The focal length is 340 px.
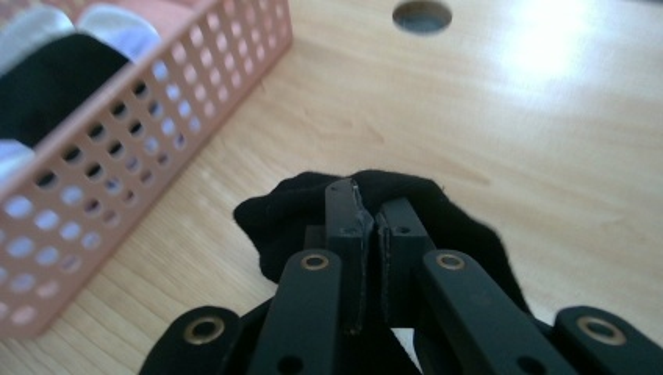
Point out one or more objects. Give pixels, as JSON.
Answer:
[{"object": "black fabric sock", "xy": [415, 189]}]

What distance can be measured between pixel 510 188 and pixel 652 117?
113 mm

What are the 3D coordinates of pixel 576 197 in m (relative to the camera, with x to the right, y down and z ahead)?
(0.146, 0.006, 0.201)

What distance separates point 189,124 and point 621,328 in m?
0.223

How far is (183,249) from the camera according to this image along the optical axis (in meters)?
0.207

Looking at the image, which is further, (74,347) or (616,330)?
(74,347)

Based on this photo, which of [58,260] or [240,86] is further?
[240,86]

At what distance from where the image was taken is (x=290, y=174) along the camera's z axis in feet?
0.740

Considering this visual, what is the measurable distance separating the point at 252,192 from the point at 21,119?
0.131m

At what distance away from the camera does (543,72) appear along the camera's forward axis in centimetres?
24.8

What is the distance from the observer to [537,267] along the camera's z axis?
185mm

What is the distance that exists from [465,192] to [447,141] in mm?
39

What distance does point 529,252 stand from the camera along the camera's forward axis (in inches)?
7.44

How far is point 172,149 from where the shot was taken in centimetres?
21.4

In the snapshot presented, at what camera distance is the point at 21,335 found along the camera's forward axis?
177 mm

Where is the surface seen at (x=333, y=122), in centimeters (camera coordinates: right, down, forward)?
(0.2, -4.6, 24.2)

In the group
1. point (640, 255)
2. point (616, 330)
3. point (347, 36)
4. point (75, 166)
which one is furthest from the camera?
point (347, 36)

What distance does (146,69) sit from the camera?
172 millimetres
